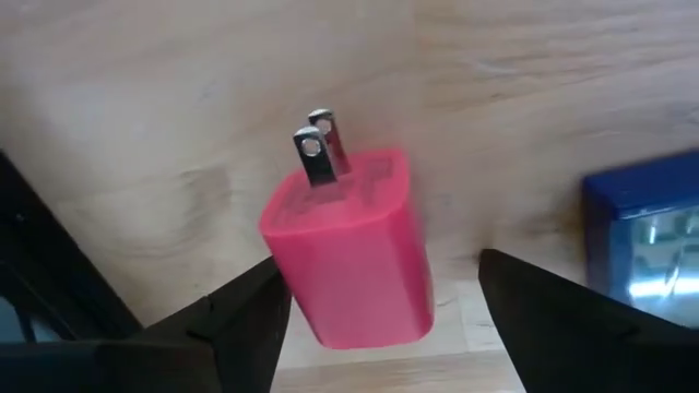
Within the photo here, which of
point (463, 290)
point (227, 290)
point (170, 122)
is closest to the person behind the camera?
point (227, 290)

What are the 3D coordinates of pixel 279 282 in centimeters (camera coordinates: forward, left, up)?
(8.9, 1.9, -2.1)

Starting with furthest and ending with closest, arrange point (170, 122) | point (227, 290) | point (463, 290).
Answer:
point (463, 290)
point (170, 122)
point (227, 290)

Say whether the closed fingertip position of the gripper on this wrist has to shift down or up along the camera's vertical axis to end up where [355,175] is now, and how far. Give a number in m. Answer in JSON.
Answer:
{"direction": "up", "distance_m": 0.025}

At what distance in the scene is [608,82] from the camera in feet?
0.287

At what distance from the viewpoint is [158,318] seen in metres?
0.159

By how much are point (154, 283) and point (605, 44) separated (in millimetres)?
172

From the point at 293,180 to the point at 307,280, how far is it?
2.7 centimetres

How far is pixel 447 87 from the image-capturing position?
93 millimetres

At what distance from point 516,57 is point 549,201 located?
4.5cm

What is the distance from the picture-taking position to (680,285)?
9.7 centimetres

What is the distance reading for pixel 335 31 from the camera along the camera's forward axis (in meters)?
0.089

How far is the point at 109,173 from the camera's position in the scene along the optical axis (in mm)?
120

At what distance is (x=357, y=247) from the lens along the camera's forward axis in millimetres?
78

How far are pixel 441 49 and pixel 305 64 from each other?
0.035 m

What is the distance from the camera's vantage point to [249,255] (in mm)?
133

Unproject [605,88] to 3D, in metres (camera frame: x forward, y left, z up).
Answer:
(0.088, -0.064, 0.028)

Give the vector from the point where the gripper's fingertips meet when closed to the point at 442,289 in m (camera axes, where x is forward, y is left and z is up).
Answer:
(0.021, -0.023, -0.014)

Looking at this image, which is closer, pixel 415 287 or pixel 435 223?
pixel 415 287

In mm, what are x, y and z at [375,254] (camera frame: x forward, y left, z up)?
(79, -5, -12)

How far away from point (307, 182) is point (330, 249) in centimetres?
2.1

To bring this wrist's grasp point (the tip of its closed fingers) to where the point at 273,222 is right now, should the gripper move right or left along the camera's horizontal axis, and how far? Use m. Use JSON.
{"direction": "left", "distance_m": 0.028}

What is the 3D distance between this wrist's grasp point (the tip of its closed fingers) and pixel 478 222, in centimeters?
3.3

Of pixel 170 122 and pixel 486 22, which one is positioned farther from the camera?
pixel 170 122

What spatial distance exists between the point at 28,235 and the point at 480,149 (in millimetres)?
152

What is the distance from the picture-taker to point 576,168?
10.0cm
